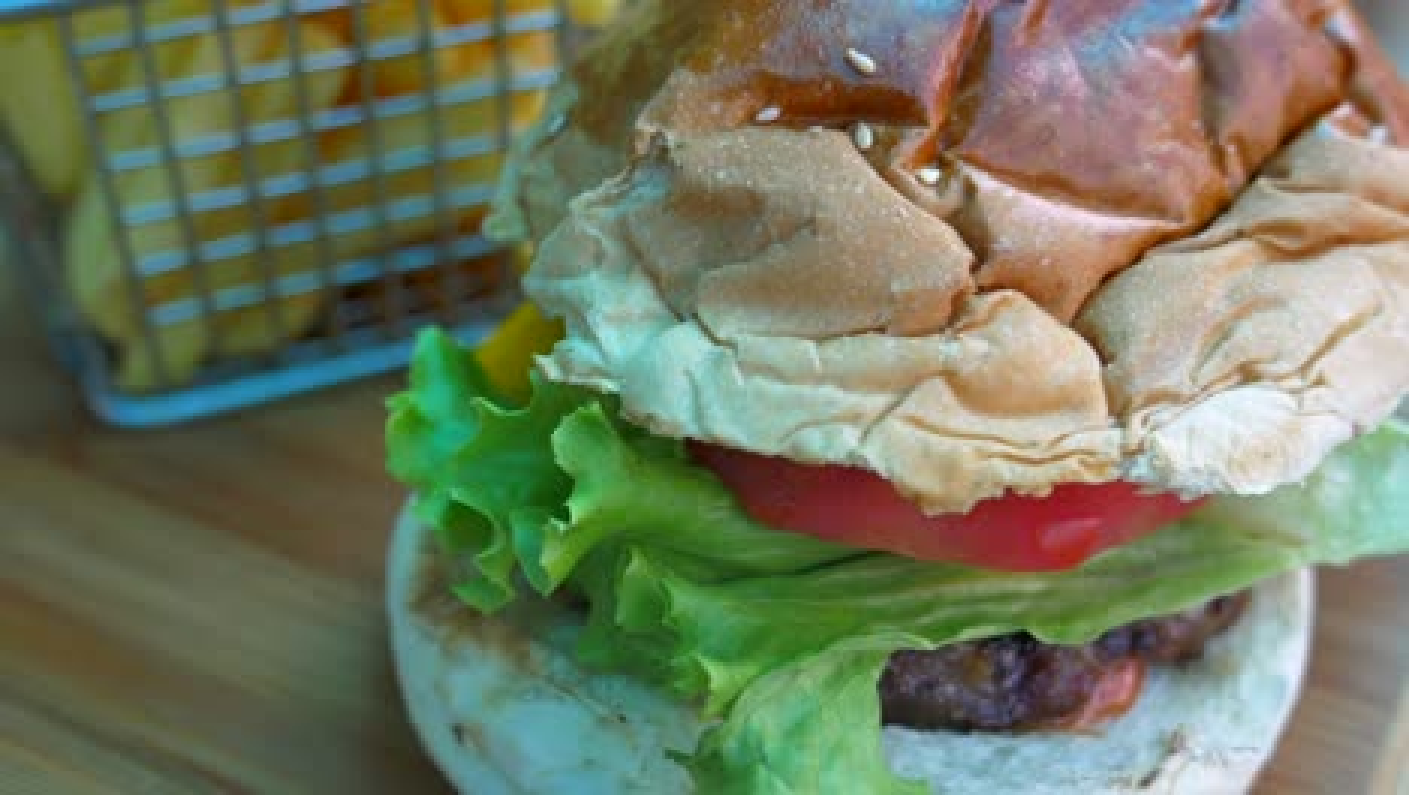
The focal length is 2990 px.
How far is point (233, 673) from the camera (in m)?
0.386
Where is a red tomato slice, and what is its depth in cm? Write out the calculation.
Position in the image: (943, 534)
Opposite edges: (690, 450), (1190, 510)
Size in pixels = √((1190 − 690)² + (510 − 450)²) = 504 px
Real size ≈ 5.5 cm
Depth = focal length × real size ÷ size in pixels = 2990 × 5.5 ÷ 504 = 32.6 cm
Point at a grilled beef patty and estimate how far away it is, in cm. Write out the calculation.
Position in the image: (1037, 673)
Opposite edges: (883, 709), (1241, 612)
Size in pixels = √((1241 − 883)² + (709 − 612)²) = 371 px
Real size ≈ 4.3 cm
Depth = focal length × real size ÷ size in pixels = 2990 × 4.3 ÷ 371 = 34.7 cm
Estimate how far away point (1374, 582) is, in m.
0.410
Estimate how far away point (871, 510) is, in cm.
32.5
